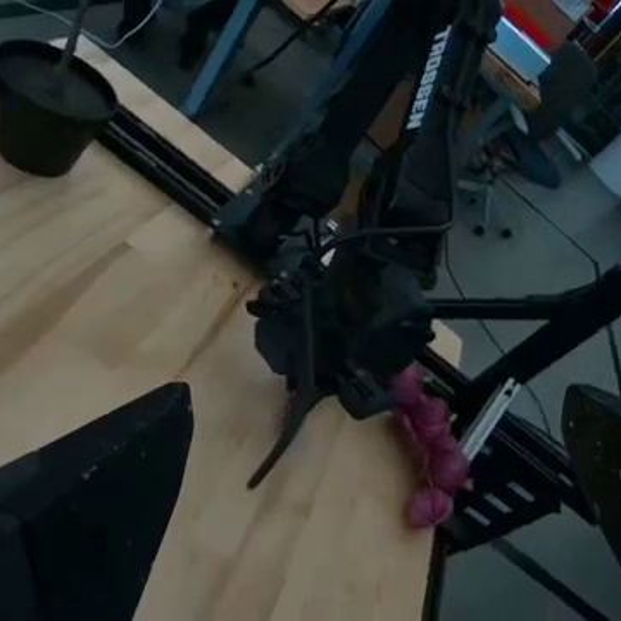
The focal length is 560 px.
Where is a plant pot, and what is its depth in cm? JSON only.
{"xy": [56, 104], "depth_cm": 55.6}
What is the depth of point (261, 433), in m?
0.580
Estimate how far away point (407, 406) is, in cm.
65.6
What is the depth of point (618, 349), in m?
3.843
